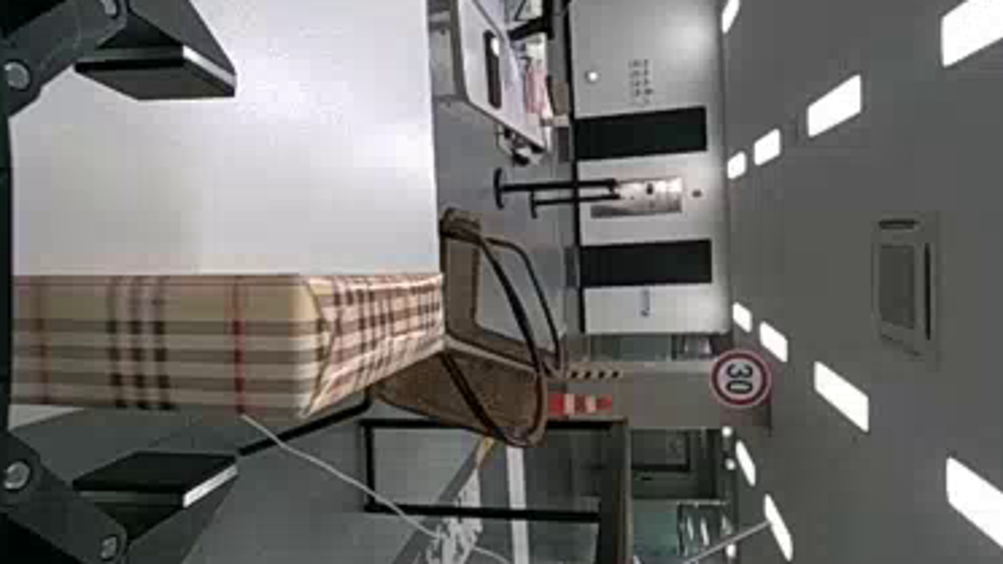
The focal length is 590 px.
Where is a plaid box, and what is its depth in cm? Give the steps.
Location: (238, 344)
Edges: (229, 276), (229, 411)
Apparent span = 411 - 276 = 135 px
True span: about 2.9 cm
Depth = focal length * true span / apparent span = 590 * 2.9 / 135 = 12.7 cm
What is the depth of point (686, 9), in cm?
894.8
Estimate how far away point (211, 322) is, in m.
0.123
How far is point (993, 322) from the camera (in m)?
2.798
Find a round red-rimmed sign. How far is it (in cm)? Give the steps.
Location: (742, 373)
Edges: (710, 380), (769, 380)
Apparent span = 769 - 710 = 59 px
True span: about 44.2 cm
Depth = focal length * true span / apparent span = 590 * 44.2 / 59 = 442.0 cm
